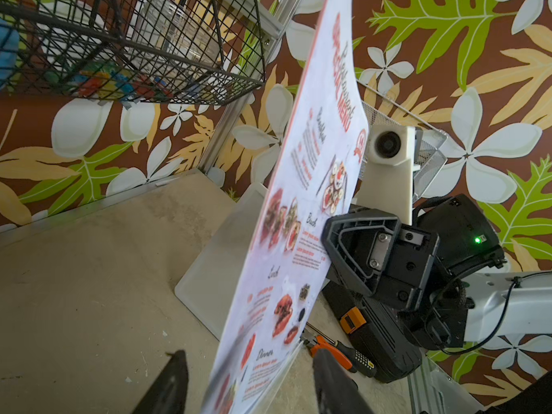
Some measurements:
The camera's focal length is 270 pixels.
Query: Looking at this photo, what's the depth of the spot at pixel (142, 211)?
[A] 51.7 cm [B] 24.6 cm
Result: [A]
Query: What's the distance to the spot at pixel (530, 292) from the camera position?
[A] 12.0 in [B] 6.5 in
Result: [A]
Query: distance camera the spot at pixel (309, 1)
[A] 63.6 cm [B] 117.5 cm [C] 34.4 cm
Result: [A]
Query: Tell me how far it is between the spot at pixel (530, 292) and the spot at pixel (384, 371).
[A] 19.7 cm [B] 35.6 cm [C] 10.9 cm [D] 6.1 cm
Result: [B]
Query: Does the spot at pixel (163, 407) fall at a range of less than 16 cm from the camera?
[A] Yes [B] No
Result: [A]
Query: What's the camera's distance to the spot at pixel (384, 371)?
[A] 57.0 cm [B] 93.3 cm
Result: [A]
